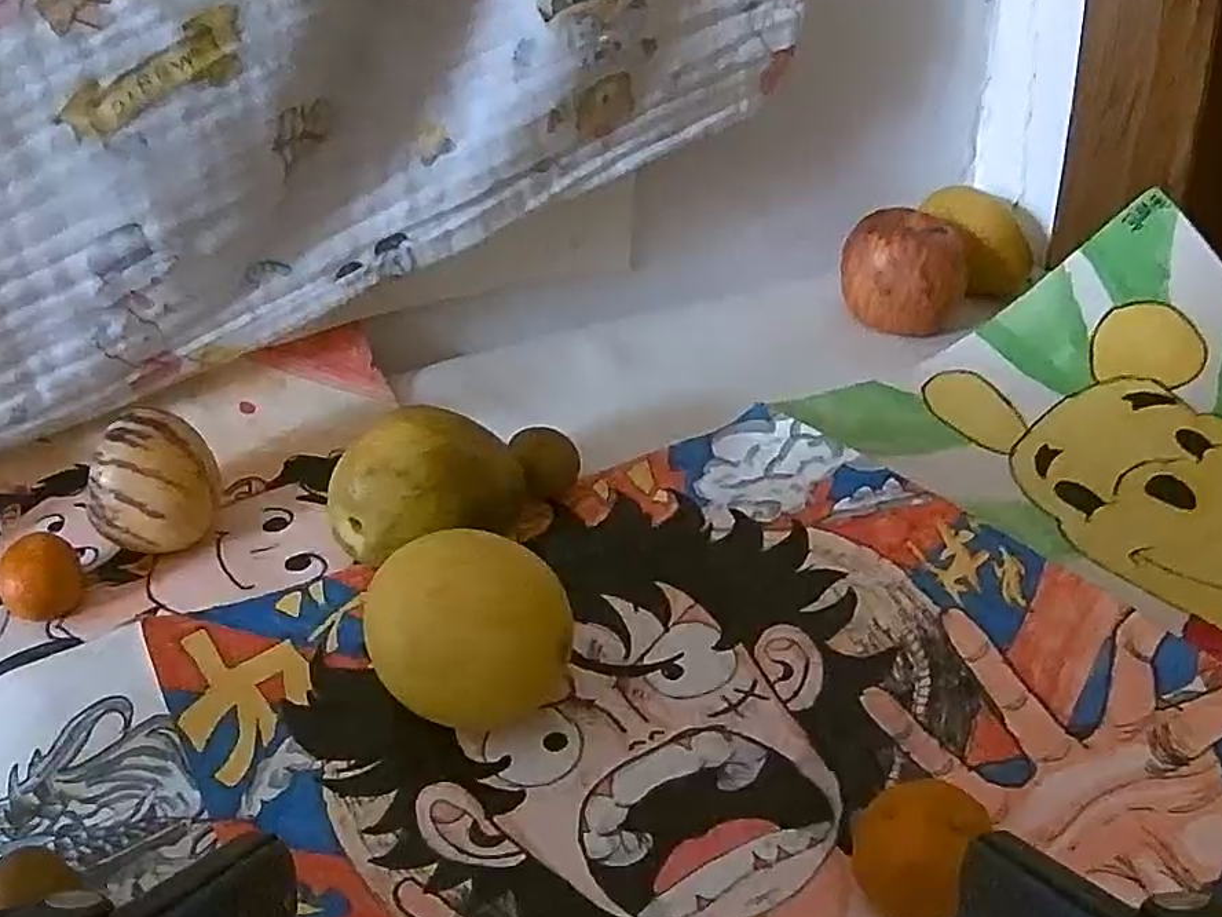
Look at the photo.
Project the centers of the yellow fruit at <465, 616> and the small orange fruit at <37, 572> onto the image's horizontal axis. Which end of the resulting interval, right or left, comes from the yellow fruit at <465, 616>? Right.
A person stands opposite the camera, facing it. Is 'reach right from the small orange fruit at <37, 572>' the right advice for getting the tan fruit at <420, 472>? No.
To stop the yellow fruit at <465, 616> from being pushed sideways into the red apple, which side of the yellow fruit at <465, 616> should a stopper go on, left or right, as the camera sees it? Right.
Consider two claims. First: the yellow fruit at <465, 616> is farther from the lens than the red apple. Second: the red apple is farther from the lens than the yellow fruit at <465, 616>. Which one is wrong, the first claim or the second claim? The first claim.
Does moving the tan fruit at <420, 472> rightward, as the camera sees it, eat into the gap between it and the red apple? Yes.
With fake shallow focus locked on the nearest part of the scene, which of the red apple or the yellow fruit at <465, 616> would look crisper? The yellow fruit.
